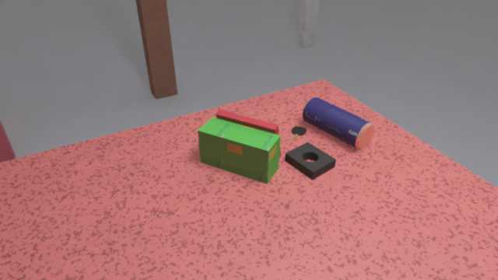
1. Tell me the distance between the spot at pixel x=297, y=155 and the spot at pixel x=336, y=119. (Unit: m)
0.107
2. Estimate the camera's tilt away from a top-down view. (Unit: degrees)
55
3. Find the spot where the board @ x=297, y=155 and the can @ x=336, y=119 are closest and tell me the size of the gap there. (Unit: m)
0.053
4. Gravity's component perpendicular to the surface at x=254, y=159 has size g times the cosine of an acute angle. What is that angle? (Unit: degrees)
90
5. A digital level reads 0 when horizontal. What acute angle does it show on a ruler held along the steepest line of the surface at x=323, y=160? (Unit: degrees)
1
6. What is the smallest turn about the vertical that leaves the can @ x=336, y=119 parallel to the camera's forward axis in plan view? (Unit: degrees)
41
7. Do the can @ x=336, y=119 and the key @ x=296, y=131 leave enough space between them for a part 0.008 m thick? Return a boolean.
true
